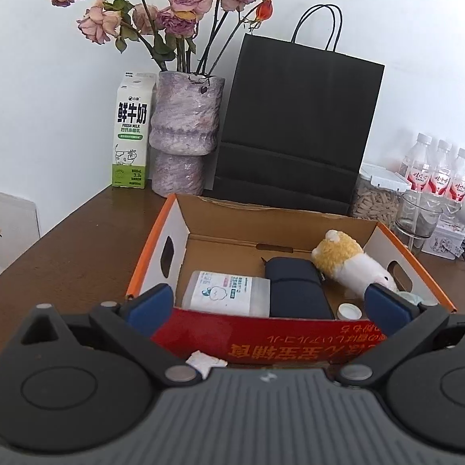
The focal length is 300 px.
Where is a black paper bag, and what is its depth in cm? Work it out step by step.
Pixel: (299, 114)
Opposite edges: (227, 111), (365, 142)
Apparent size = √((365 − 227)² + (142 − 111)²) = 141 px
Real size ≈ 24.9 cm
Distance = focal length × real size ÷ apparent size = 300 × 24.9 ÷ 141 = 53.0 cm
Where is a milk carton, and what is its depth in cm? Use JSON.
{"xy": [135, 98], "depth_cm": 49.9}
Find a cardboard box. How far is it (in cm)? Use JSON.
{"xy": [195, 232], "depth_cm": 44.1}
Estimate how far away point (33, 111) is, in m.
0.597
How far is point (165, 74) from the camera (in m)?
0.464
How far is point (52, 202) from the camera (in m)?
0.698
